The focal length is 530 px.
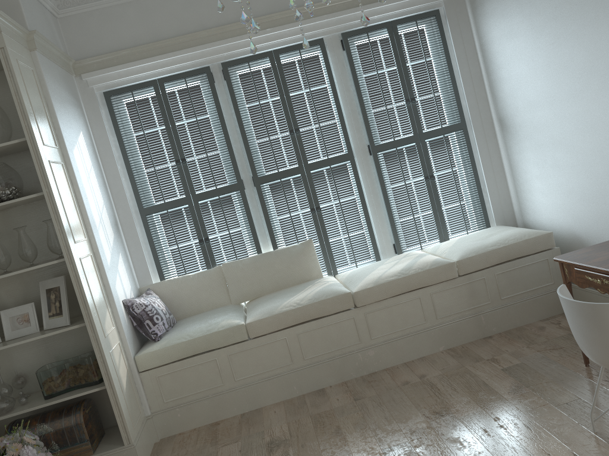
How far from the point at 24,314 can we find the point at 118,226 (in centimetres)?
106

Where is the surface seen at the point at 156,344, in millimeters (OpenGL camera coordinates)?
(-1026, -812, -3662)

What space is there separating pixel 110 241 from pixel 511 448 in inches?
114

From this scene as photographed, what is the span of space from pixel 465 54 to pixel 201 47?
7.29 ft

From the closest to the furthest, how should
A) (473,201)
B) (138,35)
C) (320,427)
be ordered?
(320,427)
(138,35)
(473,201)

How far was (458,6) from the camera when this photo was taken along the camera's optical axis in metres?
4.46

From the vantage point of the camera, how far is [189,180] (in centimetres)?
428

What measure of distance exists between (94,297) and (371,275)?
193cm

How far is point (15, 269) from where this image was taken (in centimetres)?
342

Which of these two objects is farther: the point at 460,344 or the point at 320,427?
the point at 460,344

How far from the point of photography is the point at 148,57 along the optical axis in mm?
4196

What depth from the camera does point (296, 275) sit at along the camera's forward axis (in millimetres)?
4279

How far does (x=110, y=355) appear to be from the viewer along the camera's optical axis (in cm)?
324

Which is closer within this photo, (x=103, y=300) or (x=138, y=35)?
(x=103, y=300)

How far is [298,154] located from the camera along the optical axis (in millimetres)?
4371

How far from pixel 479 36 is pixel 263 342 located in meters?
3.04

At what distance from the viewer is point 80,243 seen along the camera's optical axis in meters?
3.27

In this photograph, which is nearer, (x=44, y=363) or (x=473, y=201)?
(x=44, y=363)

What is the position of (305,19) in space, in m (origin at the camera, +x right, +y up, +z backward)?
(0.01, 1.71, -4.32)

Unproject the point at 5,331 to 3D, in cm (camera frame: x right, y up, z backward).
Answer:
(-186, -64, -327)

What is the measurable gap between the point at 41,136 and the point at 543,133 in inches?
134

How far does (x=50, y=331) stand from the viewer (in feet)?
10.6

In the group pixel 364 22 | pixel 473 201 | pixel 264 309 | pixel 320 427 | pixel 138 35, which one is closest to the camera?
pixel 364 22
